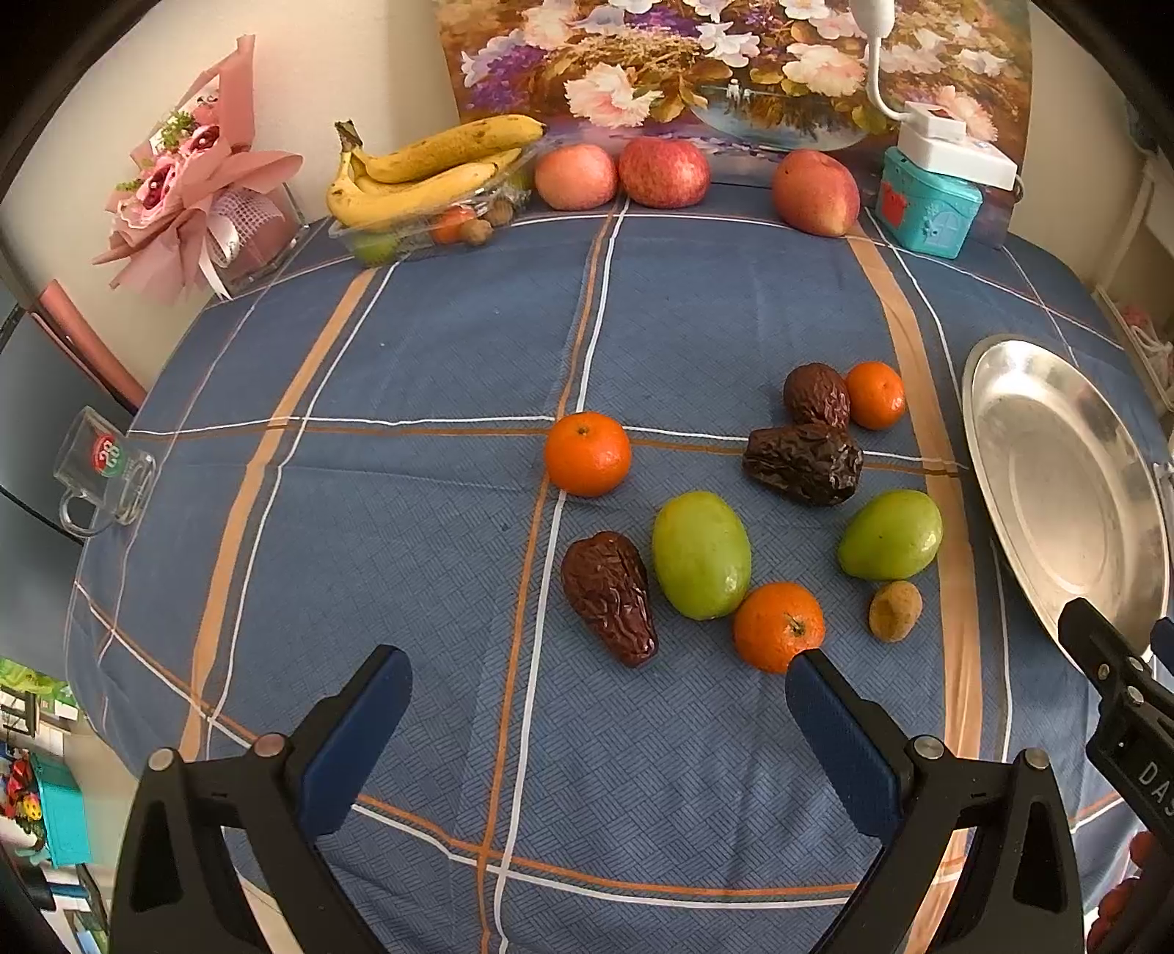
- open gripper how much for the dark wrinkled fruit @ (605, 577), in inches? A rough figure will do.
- Approximately 1 in
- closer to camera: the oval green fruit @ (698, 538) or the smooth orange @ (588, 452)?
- The oval green fruit
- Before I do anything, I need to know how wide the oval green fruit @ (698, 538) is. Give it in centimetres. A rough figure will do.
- Approximately 4 cm
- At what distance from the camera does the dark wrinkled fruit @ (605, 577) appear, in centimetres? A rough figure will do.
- Approximately 17 cm
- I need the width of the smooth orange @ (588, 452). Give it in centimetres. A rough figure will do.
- Approximately 4 cm
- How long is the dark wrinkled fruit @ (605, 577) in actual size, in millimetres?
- Approximately 53 mm
